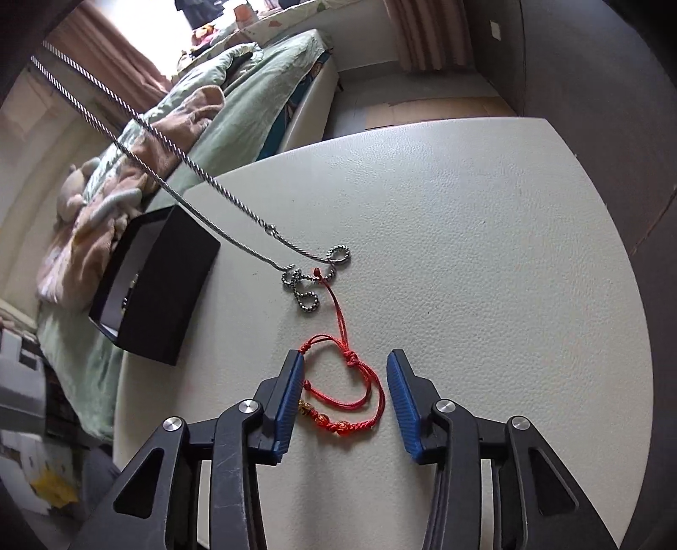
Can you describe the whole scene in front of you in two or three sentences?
A pale table with a textured top holds a red cord bracelet, a silver-coloured chain and an open black box. My two gripper fingers, with blue pads, are on either side of the bracelet. Behind the table there is a bed with green bedding and a pinkish blanket, along with some curtains.

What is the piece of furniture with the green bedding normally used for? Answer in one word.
Sleeping

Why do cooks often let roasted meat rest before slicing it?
So it keeps its juices

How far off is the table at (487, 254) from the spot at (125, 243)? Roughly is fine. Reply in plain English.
I'd say 31 cm.

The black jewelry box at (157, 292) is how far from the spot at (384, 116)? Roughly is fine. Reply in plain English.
approx 116 cm

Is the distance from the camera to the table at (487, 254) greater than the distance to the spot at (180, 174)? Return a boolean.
False

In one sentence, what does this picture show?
It shows my open gripper over a red braided bracelet on a pale table, with a metal chain and a black box nearby and a bed in the background.

